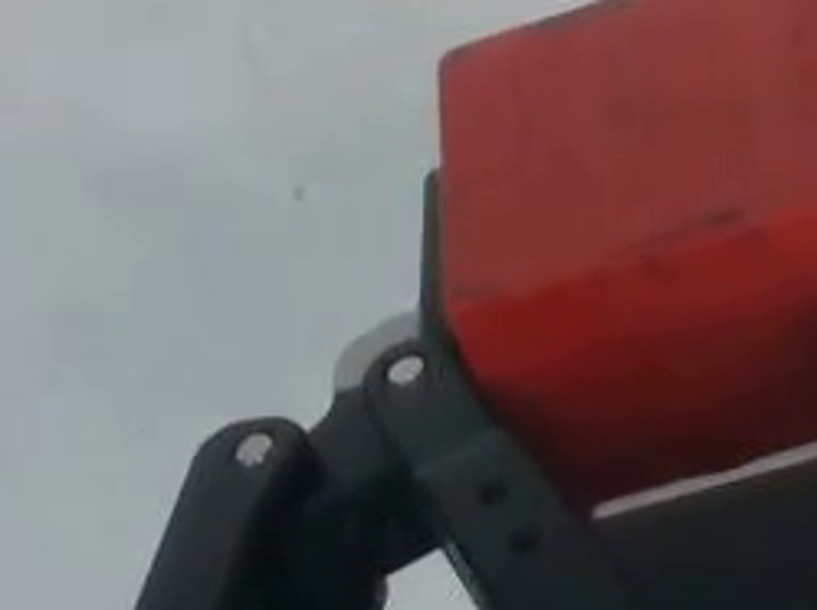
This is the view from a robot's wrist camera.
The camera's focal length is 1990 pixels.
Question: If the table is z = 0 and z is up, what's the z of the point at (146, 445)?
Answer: It's 0.0 cm up.

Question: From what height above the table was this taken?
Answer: The camera is at 40.3 cm.

